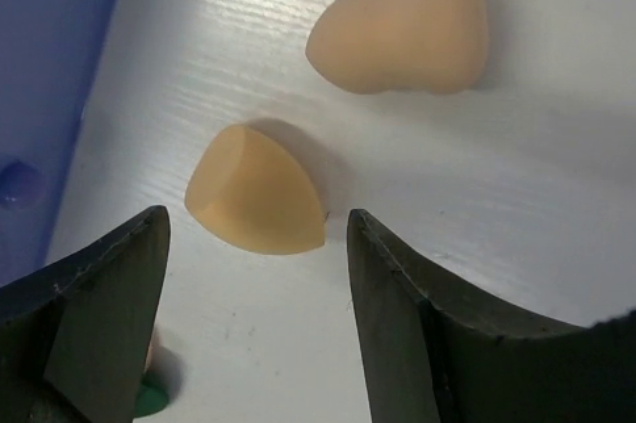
* **depth of the peach egg-shaped sponge at 251,193 (meters):** 0.173
